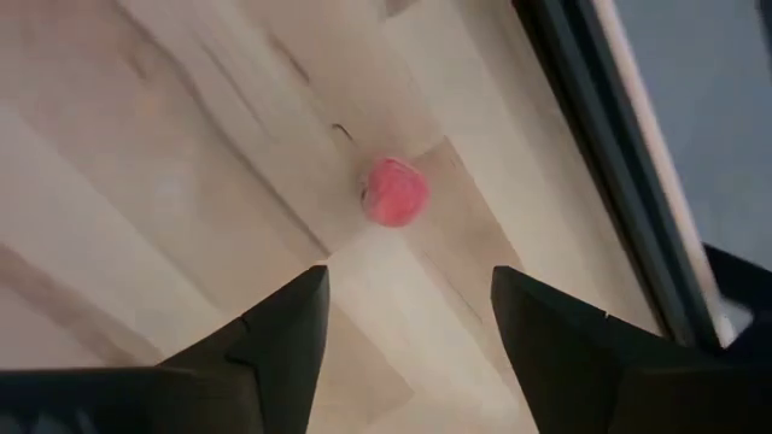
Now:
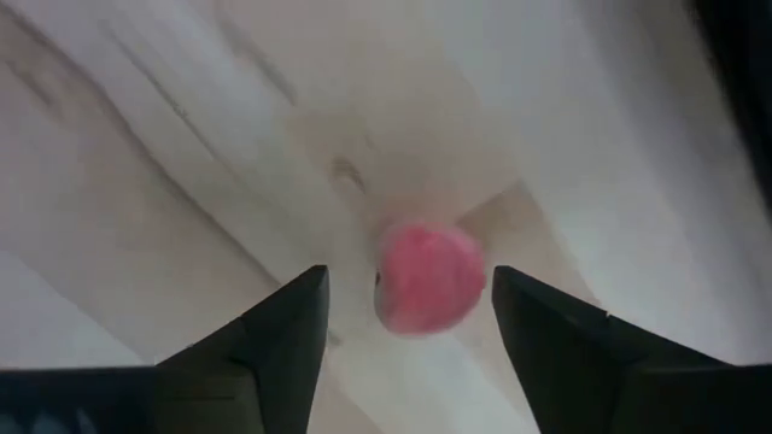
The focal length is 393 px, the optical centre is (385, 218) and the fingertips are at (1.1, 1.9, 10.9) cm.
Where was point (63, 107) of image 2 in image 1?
[153, 81]
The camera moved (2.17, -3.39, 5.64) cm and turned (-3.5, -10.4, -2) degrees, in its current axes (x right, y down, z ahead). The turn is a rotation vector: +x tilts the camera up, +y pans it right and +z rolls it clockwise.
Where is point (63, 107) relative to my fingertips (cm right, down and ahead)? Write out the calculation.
Match in image 1: (153, 81)
Lens distortion: small
Without the rotation = (153, 81) rotated by (3.5, 10.4, 2) degrees = (242, 60)
Disparity in x = 242 − 63 = 179 px
Pixels from centre = 242 − 385 = -143 px
Depth = (focal length × move right − pixels from centre × move ahead) ÷ disparity = (393 × 2.17 − (-143) × 5.64) ÷ 179 = (852.81 − (-806.52)) ÷ 179 = 1659.33 ÷ 179 = 9.3 cm
Right of the camera = (x − centre x) × depth ÷ focal length = (63 − 385) × 9.3 ÷ 393 = -7.6 cm
Down from the camera = (y − centre y) × depth ÷ focal length = (107 − 218) × 9.3 ÷ 393 = -2.6 cm
Offset = (right, down, depth) − fingertips = (-7.6, -2.6, 9.3) − (1.1, 1.9, 10.9) = (-8.7, -4.5, -1.6) cm
Between the fingers? no
